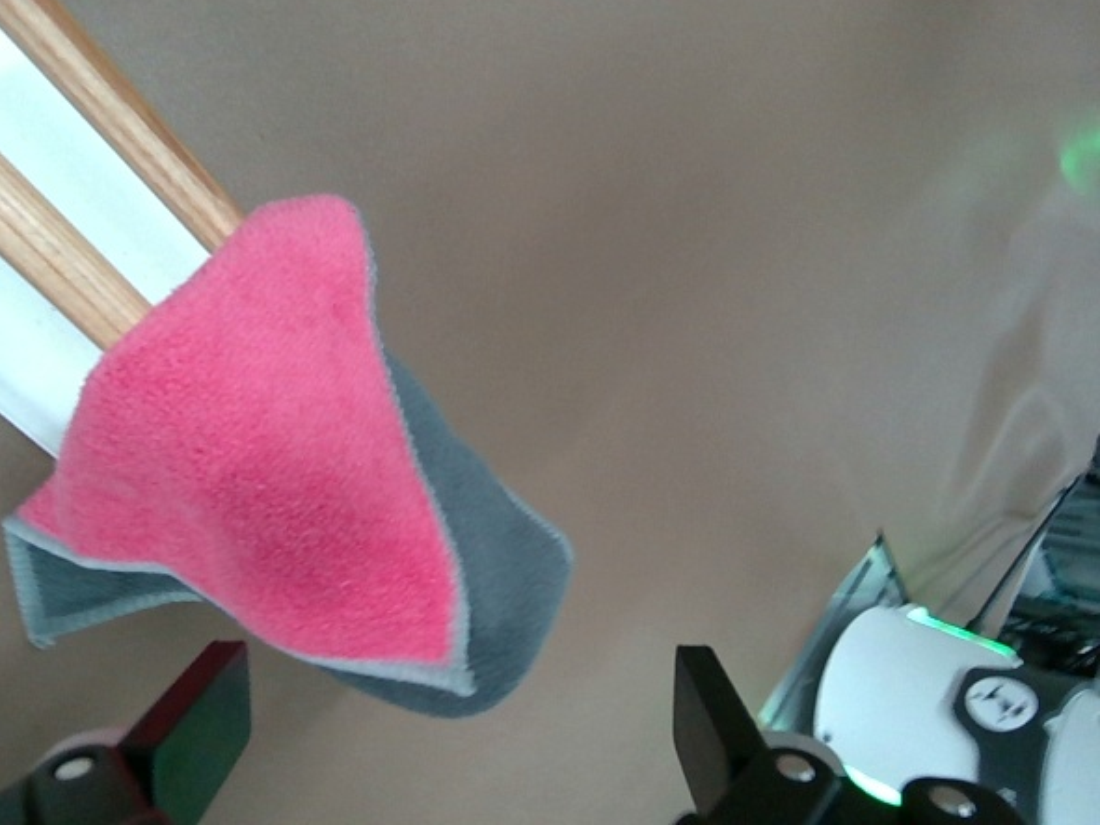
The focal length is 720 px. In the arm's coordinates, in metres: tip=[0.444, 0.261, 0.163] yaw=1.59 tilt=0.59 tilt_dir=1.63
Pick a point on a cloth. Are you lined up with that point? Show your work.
Cloth: at (263, 492)
Where the gripper would land: (413, 622)
Offset right in the image ≈ -0.036 m
Offset up in the image ≈ 0.039 m
Image right, in the arm's axes = (cos(yaw), sin(yaw)) = (cos(1.59), sin(1.59)) = (-0.019, 1.000)
Image up, in the arm's axes = (-sin(yaw), cos(yaw)) = (-1.000, -0.019)
Move = offset right × image right + offset up × image up = -0.036 × (-0.019, 1.000) + 0.039 × (-1.000, -0.019) = (-0.038, -0.037) m
New position = tip + move = (0.444, 0.261) + (-0.038, -0.037) = (0.406, 0.224) m
Length of the move = √((-0.038)² + (-0.037)²) = 0.053 m
Lined up (within 0.02 m)? 0.053 ≥ 0.02, so no
